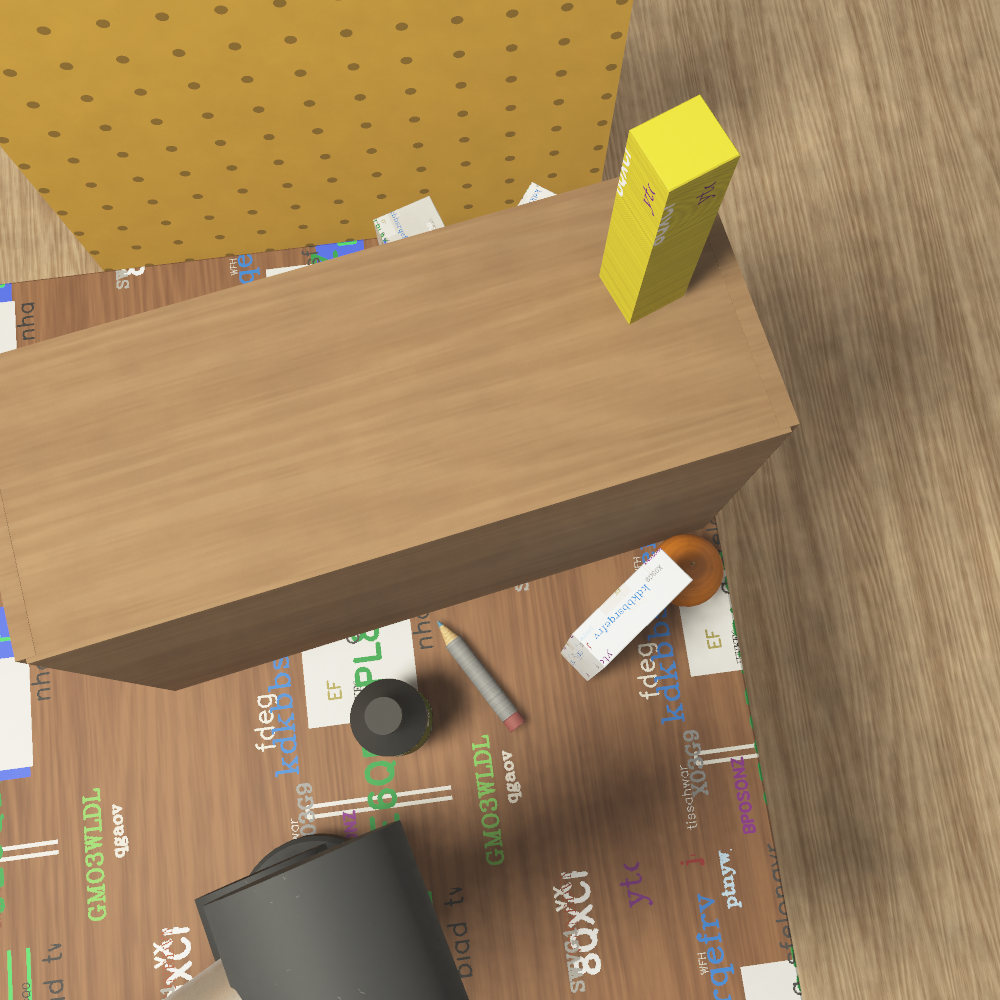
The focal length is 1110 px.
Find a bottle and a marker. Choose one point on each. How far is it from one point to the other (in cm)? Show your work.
Bottle: pixel (391, 718), depth ~ 88.9 cm
Marker: pixel (481, 679), depth ~ 101.2 cm
Offset in the image plane ~ 7.1 cm
Depth offset = 101.2 - 88.9 = 12.3 cm
Straight-line distance = sqrt(offset in the image plane**2 + depth offset**2) = sqrt(7.1**2 + 12.3**2) = 14.2 cm
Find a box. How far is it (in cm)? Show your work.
Position in the image: (625, 614)
Opposite edges: (608, 598), (640, 630)
Apparent span = sqrt((640 - 608)**2 + (630 - 598)**2) = 45 px
Physical span ~ 3.5 cm
Depth = focal length * physical span / apparent span = 1110 * 3.5 / 45 = 86.3 cm
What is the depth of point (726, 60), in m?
2.08
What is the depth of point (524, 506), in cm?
72.8
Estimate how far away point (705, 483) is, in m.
0.83
